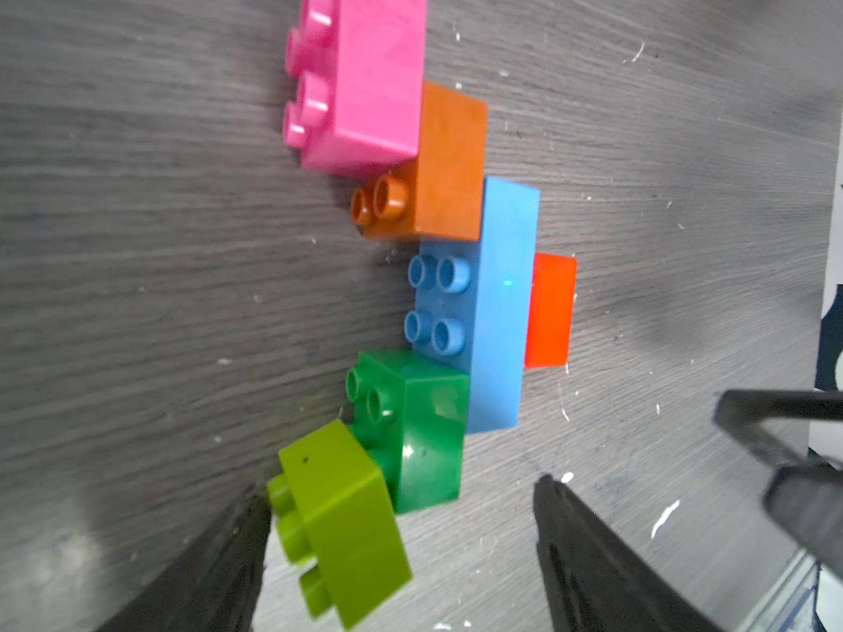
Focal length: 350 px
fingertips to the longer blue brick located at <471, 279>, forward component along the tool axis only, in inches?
approximately 0.8 inches
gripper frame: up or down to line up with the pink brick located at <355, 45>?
up
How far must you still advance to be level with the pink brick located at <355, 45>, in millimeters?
approximately 19 millimeters
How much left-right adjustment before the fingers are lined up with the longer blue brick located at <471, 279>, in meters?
right: 0.018 meters
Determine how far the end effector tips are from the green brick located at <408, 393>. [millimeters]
approximately 34 millimeters
